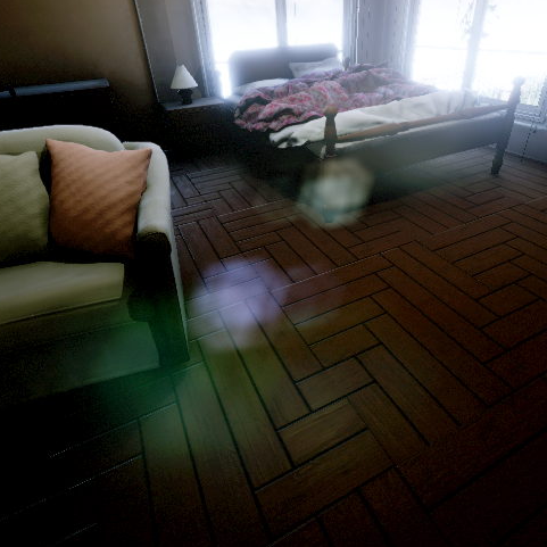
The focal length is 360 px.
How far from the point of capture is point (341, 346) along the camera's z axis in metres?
1.61

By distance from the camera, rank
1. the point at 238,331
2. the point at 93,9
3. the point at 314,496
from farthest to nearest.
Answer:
the point at 93,9 > the point at 238,331 > the point at 314,496

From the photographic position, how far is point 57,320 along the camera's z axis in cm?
124

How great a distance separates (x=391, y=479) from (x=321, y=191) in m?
2.18

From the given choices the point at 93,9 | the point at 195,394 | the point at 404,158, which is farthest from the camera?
the point at 93,9

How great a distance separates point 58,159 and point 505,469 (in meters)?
1.89

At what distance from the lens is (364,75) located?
3365mm

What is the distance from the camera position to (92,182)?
53.2 inches

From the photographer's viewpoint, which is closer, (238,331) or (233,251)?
(238,331)

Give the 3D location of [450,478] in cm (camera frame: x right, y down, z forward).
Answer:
(55, 62, 116)

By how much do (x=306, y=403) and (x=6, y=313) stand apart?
3.45 feet

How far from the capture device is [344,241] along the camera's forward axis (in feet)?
7.49

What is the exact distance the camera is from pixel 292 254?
221cm

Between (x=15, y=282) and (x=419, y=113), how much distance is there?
261 centimetres

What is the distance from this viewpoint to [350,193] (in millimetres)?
2843

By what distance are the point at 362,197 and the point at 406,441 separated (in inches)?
76.1

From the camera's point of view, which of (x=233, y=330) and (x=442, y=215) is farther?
(x=442, y=215)

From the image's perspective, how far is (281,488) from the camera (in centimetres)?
118

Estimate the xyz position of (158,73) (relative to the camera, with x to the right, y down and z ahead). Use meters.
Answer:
(-1.18, -2.08, 3.65)

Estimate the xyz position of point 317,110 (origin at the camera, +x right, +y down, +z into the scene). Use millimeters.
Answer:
(352, -1279, 2728)

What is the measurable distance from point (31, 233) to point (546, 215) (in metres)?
2.93

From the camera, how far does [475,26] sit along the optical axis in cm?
327
